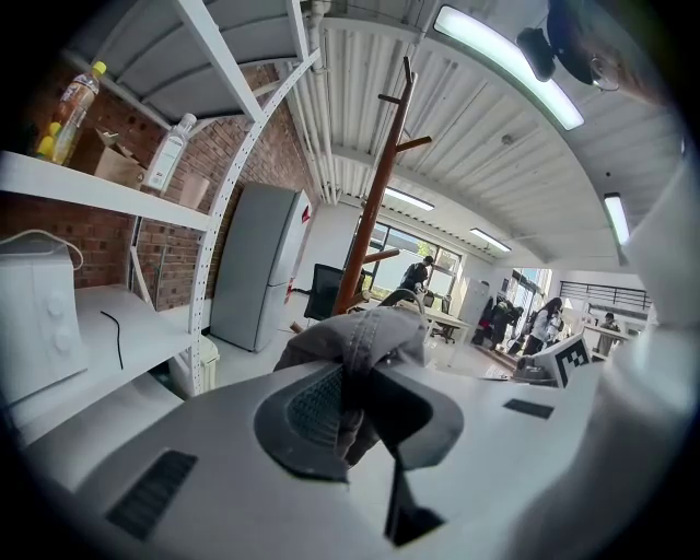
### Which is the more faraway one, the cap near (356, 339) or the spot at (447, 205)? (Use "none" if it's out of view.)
The spot at (447, 205).

